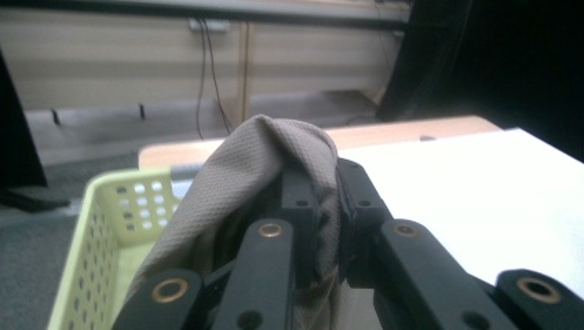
- scale pixel: Scale not visible.
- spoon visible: No.
- pixel of the cloth: x=269, y=156
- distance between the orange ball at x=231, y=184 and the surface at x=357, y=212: Not in this picture.
